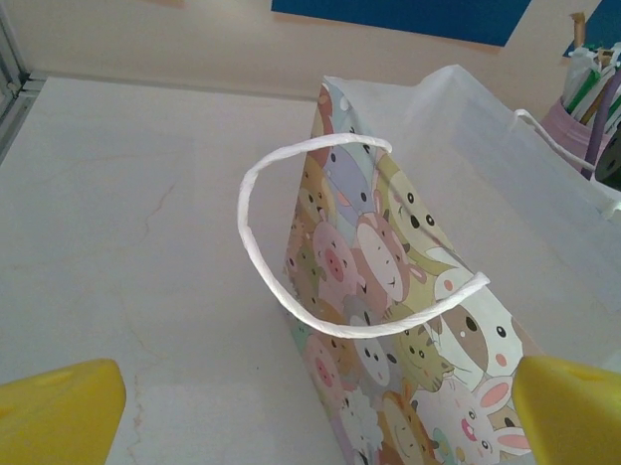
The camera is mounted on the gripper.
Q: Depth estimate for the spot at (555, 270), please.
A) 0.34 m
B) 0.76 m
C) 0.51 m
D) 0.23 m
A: D)
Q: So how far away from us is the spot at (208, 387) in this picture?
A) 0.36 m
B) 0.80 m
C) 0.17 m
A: A)
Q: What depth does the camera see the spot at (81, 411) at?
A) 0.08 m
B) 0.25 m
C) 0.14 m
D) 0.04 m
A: A)
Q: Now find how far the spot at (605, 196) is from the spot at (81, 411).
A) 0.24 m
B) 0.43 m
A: A)
